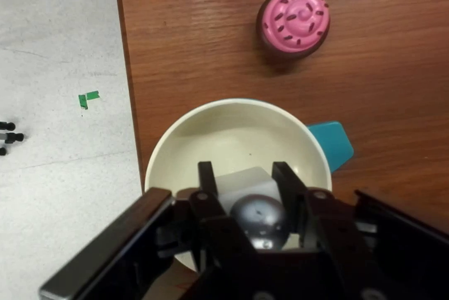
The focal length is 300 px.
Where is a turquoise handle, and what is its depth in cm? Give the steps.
Position in the image: (331, 144)
Endpoints: (323, 123), (344, 163)
Span in pixels = √((344 − 323)² + (163 − 123)²) = 45 px
Real span ≈ 3.0 cm
Distance from the camera = focal length × real span ÷ span in pixels = 300 × 3.0 ÷ 45 = 20.0 cm
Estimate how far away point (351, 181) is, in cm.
25.7
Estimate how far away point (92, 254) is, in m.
0.09
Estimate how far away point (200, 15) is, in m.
0.25
